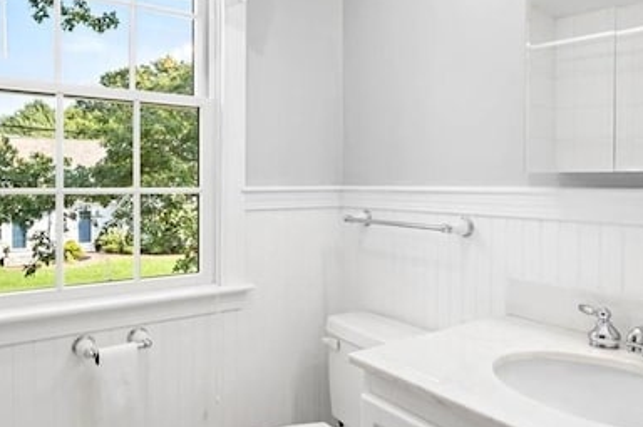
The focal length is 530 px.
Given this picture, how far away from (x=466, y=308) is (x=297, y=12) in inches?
51.0

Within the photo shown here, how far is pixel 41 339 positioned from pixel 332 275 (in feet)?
3.53

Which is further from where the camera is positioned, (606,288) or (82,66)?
(82,66)

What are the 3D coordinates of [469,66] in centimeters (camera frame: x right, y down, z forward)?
(47, -47, 167)

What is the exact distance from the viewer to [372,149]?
2.08 m

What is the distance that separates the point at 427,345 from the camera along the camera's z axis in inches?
50.2

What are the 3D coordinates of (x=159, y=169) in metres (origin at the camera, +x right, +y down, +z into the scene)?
(-0.56, -0.15, 1.85)

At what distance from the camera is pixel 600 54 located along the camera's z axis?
1.30 metres

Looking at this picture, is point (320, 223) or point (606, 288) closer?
point (606, 288)

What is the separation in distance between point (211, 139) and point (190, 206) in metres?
0.25

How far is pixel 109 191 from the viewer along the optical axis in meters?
1.72

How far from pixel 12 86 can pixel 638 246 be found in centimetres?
176

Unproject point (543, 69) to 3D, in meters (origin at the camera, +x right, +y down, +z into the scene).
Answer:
(0.61, -0.39, 1.43)

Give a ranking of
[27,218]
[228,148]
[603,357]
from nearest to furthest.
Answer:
[603,357] → [27,218] → [228,148]

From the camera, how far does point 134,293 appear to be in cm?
179

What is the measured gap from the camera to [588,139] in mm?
1339

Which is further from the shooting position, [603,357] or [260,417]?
[260,417]

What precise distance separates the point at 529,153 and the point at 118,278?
1.35 meters

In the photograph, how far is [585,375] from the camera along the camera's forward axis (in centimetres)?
121

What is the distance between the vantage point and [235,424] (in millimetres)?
1968

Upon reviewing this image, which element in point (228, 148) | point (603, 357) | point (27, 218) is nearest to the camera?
point (603, 357)

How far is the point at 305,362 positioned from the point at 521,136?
1.21 meters

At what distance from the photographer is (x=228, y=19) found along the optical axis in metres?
1.91
